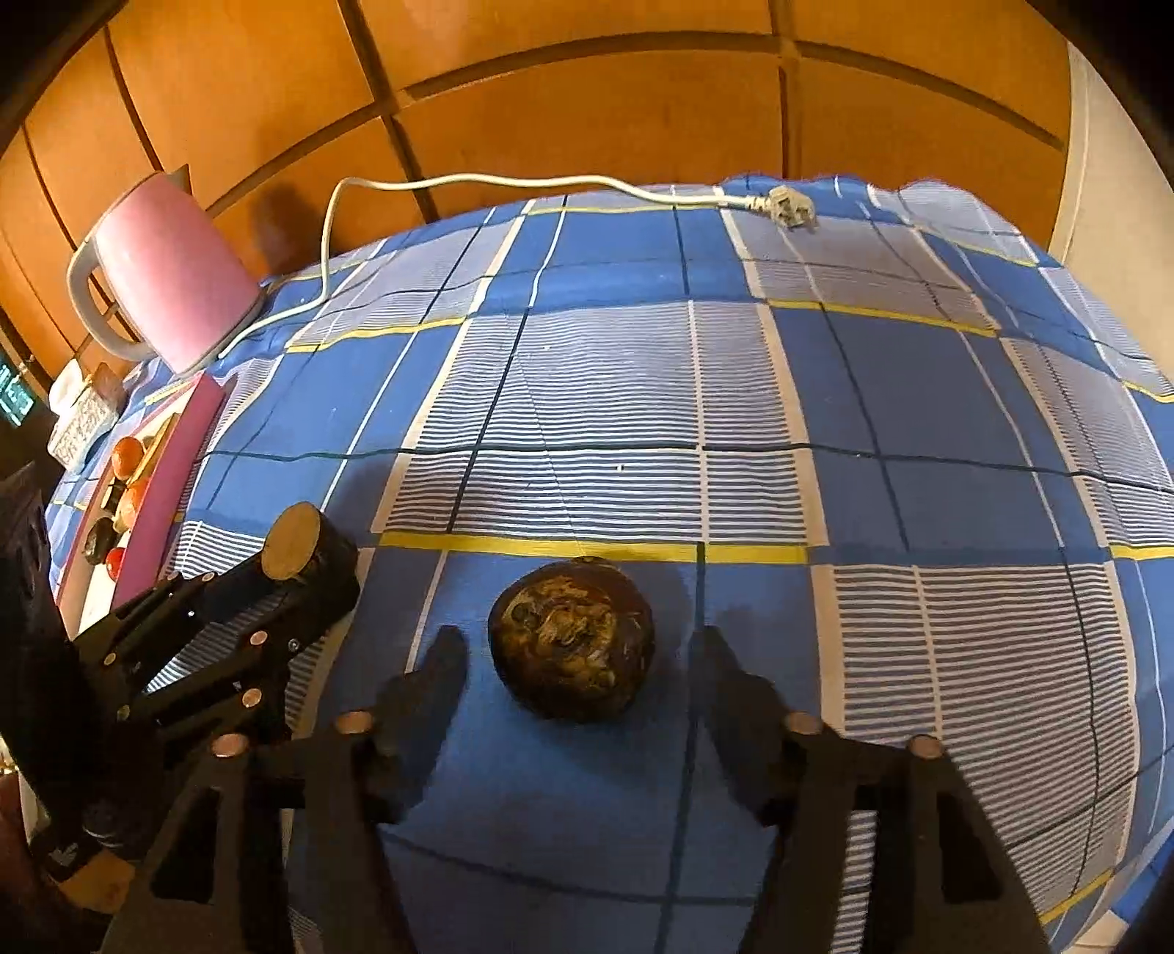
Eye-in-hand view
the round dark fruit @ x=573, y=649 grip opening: 45 mm
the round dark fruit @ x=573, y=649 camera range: 110 mm
